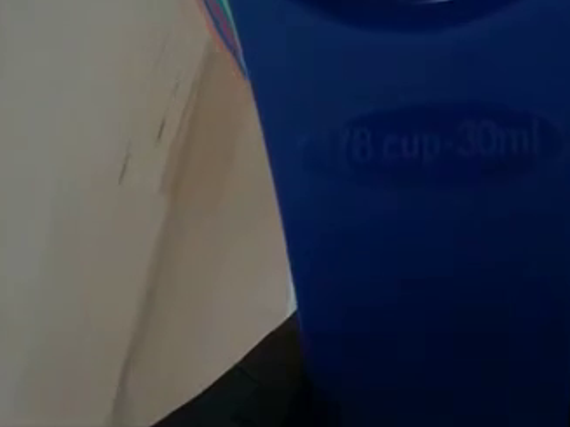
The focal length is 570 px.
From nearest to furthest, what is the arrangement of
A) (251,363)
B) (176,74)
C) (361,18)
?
(361,18), (251,363), (176,74)

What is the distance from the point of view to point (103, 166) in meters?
0.24

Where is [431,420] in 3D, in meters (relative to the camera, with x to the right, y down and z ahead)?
(0.019, 0.027, 0.069)

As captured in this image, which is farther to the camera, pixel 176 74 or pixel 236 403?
pixel 176 74

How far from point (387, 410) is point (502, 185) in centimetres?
3.3

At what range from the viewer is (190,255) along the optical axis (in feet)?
0.79

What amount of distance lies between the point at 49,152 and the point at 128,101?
37 mm

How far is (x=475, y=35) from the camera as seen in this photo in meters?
0.05

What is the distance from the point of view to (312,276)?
6.4 cm

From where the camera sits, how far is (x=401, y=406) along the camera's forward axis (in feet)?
0.23

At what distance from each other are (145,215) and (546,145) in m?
0.21

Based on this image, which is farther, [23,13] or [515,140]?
[23,13]

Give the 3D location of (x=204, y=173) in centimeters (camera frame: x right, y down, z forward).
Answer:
(-3.1, -1.6, 23.9)

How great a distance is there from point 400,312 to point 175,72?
194mm

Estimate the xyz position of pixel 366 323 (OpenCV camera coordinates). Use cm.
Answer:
(1.0, 1.3, 6.5)

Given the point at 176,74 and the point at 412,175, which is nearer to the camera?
the point at 412,175

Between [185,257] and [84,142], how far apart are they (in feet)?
0.20

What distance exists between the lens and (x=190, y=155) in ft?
0.78

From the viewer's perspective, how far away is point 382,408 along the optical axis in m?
0.07

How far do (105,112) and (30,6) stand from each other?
49 mm

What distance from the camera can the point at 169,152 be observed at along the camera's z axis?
0.24 m

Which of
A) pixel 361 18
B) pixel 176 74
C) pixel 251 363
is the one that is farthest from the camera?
pixel 176 74

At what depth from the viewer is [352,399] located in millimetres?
71
